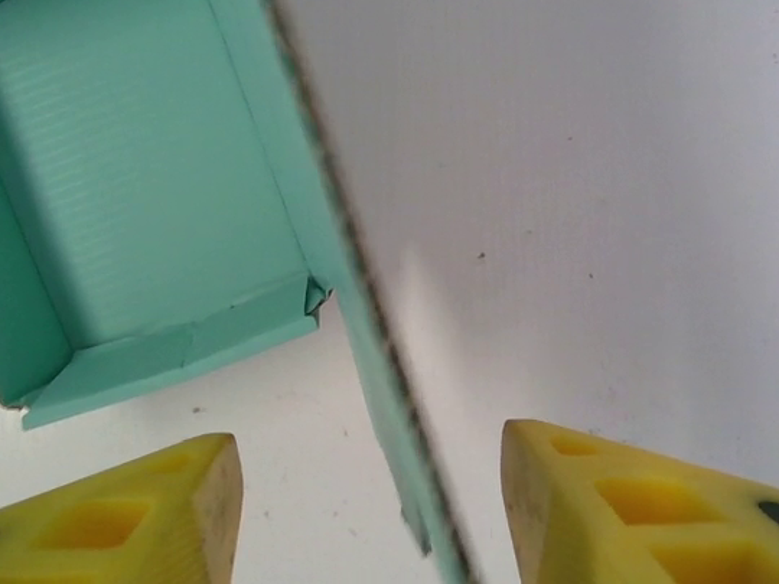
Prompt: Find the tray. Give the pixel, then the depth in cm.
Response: column 123, row 167, 21.1 cm

